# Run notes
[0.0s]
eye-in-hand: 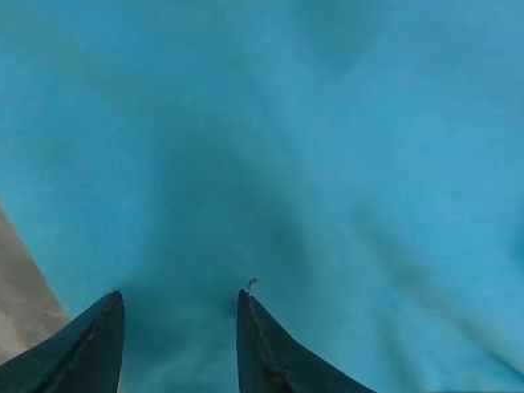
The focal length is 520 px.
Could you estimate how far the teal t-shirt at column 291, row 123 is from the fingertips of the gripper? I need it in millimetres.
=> I'd put it at 59mm.
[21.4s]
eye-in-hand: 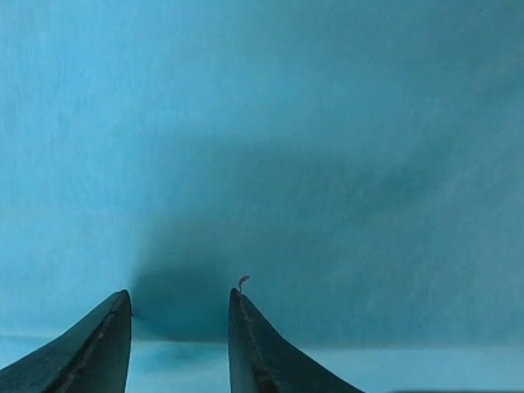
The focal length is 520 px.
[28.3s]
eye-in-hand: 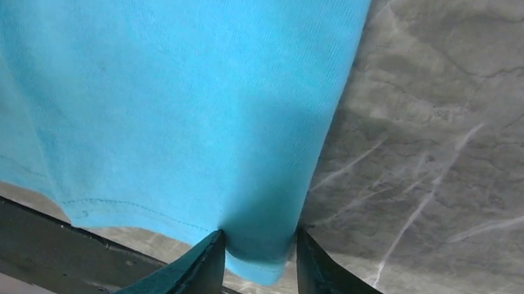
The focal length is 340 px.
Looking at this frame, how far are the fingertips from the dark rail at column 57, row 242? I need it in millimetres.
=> 160mm in a straight line.
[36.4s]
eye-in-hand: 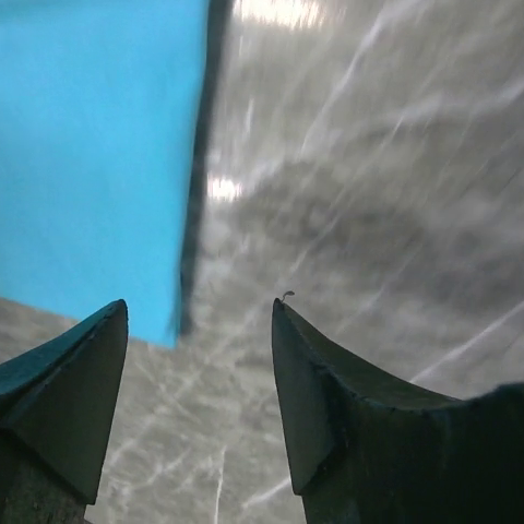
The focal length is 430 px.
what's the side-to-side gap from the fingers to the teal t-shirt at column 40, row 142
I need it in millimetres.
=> For the teal t-shirt at column 40, row 142: 75mm to the left.
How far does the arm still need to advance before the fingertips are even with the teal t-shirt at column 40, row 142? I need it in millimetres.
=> Roughly 86mm.
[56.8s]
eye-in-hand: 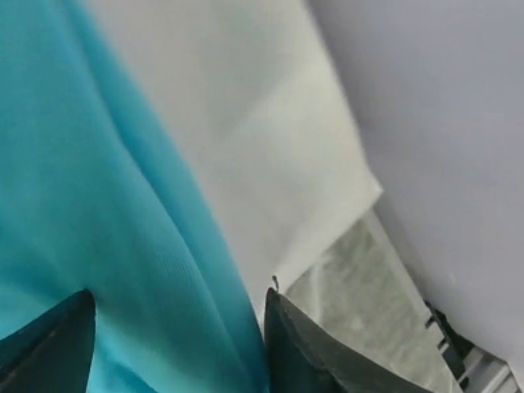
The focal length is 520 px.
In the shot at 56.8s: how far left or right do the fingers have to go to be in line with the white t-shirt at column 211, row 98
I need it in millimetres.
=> Just about 10mm to the right.
